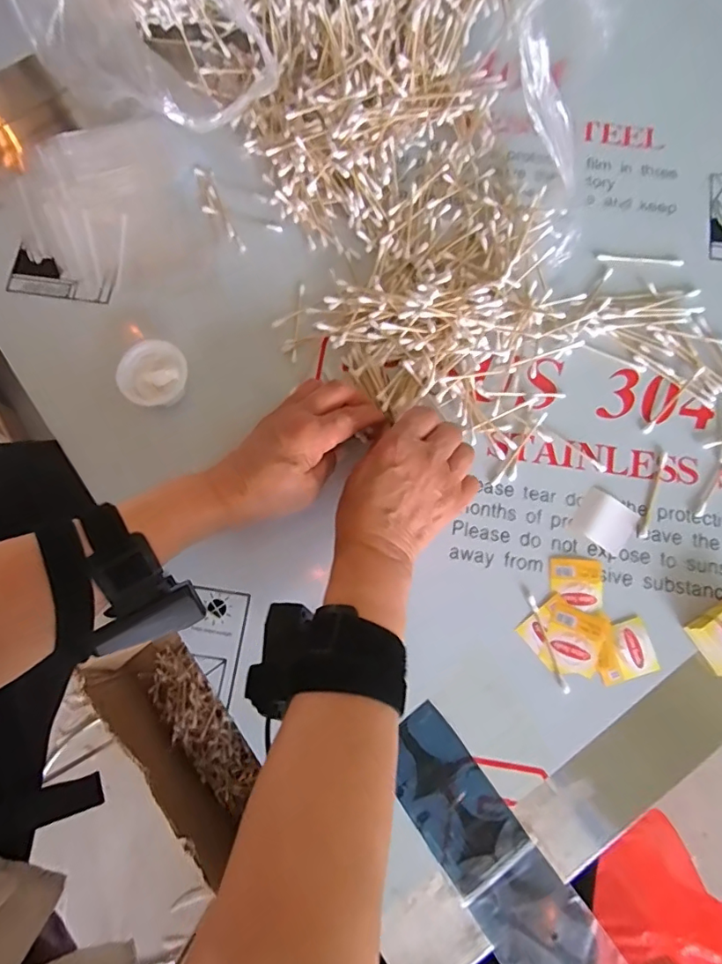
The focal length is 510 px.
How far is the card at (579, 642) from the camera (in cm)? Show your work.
Edge pixels: (563, 600), (563, 674)
Actual span ≈ 5.5 cm
Span in the image = 674 - 600 = 74 px
Depth = focal length * actual span / span in the image = 510 * 5.5 / 74 = 37.9 cm
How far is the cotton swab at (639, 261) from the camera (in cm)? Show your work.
Edge pixels: (596, 258), (684, 265)
Actual span ≈ 7.7 cm
Span in the image = sqrt((684 - 596)^2 + (265 - 258)^2) = 88 px
Depth = focal length * actual span / span in the image = 510 * 7.7 / 88 = 44.6 cm
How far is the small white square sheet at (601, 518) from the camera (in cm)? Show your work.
Edge pixels: (580, 503), (634, 534)
Actual span ≈ 4.9 cm
Span in the image = sqrt((634 - 580)^2 + (534 - 503)^2) = 62 px
Depth = focal length * actual span / span in the image = 510 * 4.9 / 62 = 40.3 cm
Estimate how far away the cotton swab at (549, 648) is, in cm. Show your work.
Edge pixels: (527, 590), (566, 694)
Actual span ≈ 8.2 cm
Span in the image = sqrt((566 - 527)^2 + (694 - 590)^2) = 111 px
Depth = focal length * actual span / span in the image = 510 * 8.2 / 111 = 37.7 cm
